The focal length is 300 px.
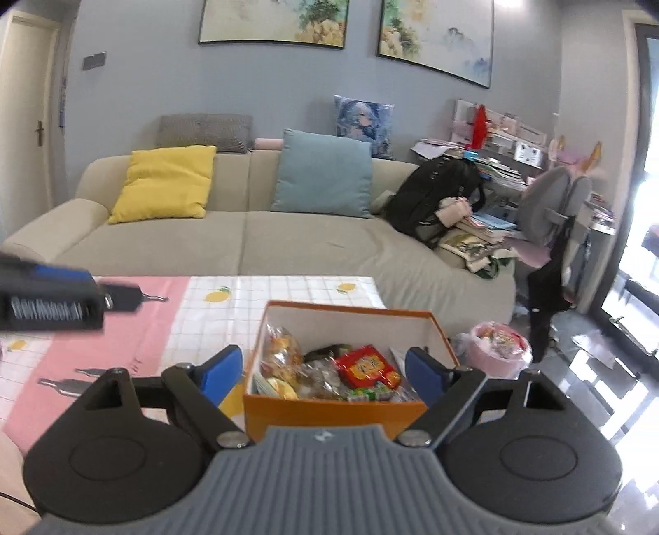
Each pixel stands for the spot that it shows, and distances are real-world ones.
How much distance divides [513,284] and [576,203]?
0.493 m

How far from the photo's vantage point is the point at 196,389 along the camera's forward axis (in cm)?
7.6

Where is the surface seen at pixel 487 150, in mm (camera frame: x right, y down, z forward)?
(962, -753, 1532)

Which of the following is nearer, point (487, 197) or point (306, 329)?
point (306, 329)

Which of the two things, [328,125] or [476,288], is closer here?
[476,288]

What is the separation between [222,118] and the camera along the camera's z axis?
135.0cm

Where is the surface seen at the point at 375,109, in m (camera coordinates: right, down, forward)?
(0.268, -0.886, 1.443)

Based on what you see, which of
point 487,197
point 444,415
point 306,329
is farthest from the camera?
point 487,197

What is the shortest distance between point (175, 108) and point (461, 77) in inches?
65.27

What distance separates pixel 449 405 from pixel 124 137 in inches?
73.73

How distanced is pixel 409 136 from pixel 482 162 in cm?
57.0

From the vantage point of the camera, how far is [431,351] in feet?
1.672

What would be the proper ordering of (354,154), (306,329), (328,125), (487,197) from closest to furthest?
(306,329) < (487,197) < (354,154) < (328,125)

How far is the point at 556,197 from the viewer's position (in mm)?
997

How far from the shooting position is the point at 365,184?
1364 millimetres

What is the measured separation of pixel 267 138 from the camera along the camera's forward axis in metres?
1.493

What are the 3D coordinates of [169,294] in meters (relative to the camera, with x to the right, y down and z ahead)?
(-0.381, 0.042, 0.693)

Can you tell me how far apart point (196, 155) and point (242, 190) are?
0.929 feet

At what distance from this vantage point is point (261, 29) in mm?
1194

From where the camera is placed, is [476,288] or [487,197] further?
[487,197]

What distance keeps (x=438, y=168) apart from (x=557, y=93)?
1668 mm

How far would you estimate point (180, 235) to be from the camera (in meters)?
0.997

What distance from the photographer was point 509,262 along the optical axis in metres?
1.067
